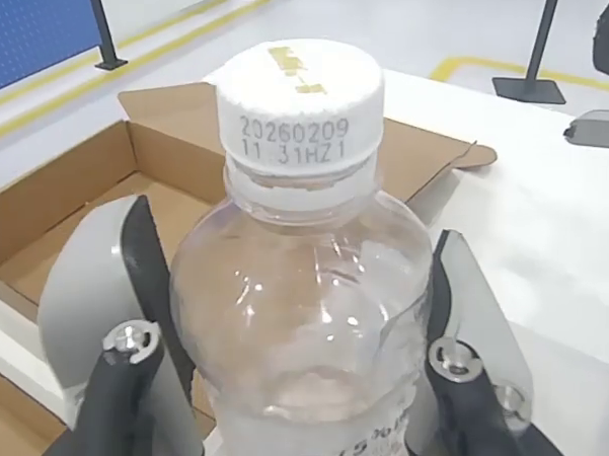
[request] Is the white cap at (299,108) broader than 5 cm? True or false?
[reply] false
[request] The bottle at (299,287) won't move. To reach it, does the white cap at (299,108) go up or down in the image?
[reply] down
